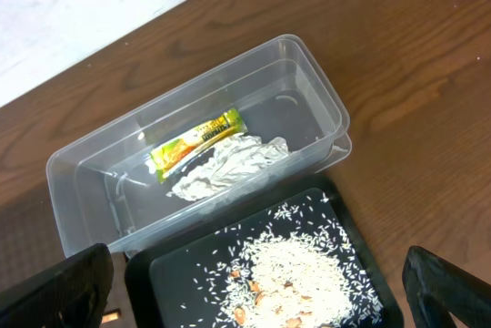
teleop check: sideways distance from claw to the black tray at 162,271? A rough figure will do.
Left: 5 in
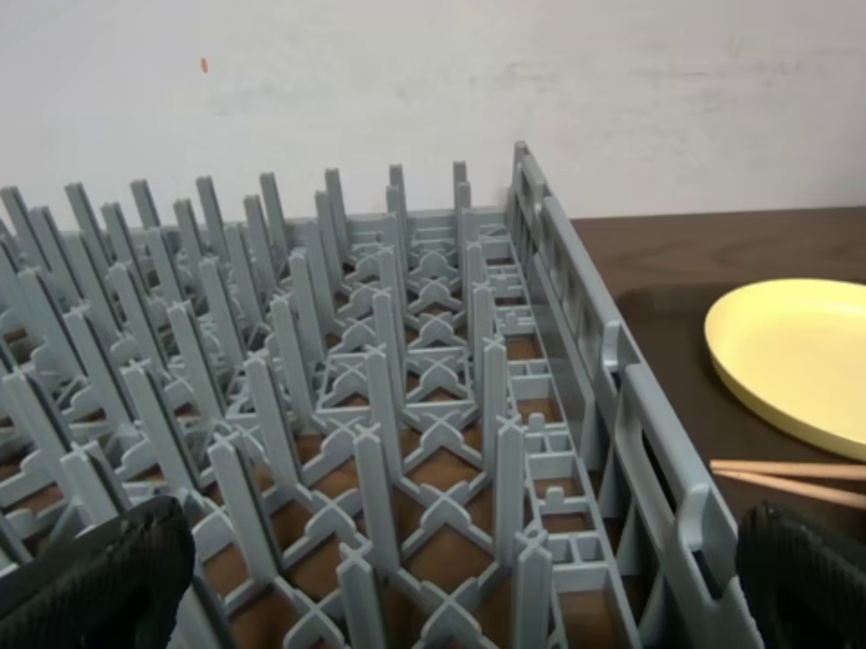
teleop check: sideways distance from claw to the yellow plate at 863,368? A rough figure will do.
Right: 10 in
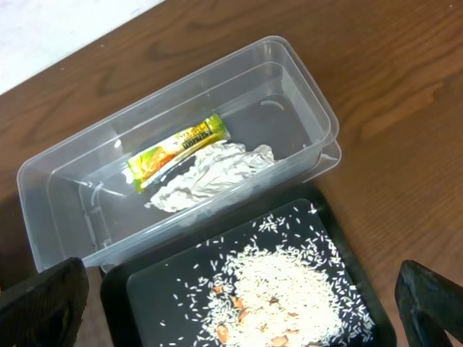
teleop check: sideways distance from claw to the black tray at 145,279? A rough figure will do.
Left: 4 in
